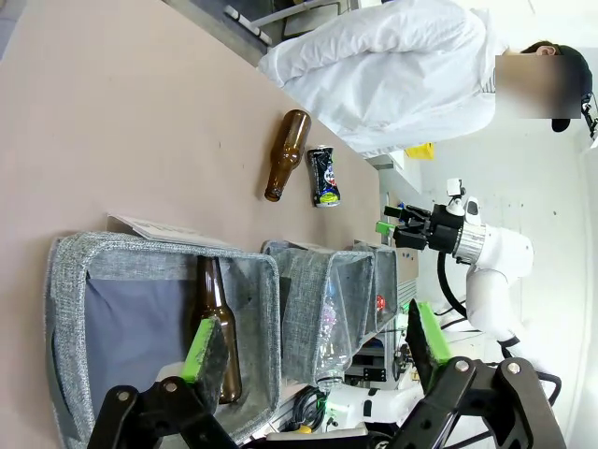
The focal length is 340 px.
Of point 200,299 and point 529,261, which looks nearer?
point 200,299

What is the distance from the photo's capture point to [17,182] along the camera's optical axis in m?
0.217

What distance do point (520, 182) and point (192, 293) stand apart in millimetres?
3736

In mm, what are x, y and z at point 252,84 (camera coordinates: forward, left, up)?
(546, 83, 250)

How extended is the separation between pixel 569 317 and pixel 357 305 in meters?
3.372

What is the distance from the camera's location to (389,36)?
71.4 cm

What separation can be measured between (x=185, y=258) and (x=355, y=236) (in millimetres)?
651

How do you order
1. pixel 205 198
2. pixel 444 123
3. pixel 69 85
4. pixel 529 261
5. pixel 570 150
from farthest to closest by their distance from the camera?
pixel 570 150, pixel 444 123, pixel 529 261, pixel 205 198, pixel 69 85

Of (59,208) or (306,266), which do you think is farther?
(306,266)

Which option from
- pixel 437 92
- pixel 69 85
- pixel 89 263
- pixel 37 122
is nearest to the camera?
pixel 89 263

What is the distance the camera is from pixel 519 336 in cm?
60.0

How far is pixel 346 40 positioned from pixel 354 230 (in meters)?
0.518

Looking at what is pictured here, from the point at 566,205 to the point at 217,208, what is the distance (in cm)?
374.6

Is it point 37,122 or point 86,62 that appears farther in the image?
point 86,62

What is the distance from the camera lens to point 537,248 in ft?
9.674

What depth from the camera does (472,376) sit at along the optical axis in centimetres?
8.8

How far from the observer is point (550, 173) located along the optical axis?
2.917 meters

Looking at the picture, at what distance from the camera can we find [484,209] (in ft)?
10.836

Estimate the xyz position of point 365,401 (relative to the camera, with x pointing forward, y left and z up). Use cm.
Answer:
(97.2, -20.6, -54.7)

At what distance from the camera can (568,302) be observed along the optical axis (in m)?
2.689

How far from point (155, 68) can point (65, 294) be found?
29.0 cm

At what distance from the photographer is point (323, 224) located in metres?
0.770

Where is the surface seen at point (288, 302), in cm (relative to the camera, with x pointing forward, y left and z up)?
(50.3, 1.9, -11.0)
